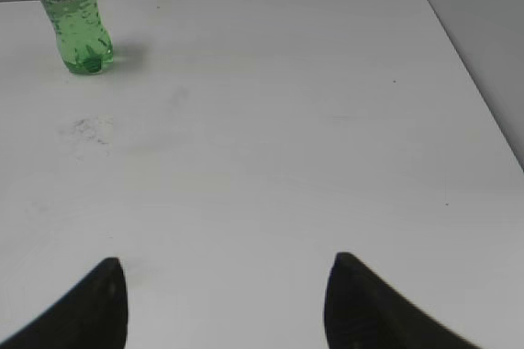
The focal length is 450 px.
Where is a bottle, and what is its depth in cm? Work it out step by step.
Position in the image: (84, 44)
Edges: (56, 38), (101, 23)
Span in the image = √((101 − 56)² + (38 − 23)²) = 47 px
Actual span ≈ 5.2 cm
Depth = focal length × actual span / span in the image = 450 × 5.2 / 47 = 49.8 cm
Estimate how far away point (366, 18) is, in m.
0.58
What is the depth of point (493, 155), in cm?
44.2
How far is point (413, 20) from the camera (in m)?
0.58
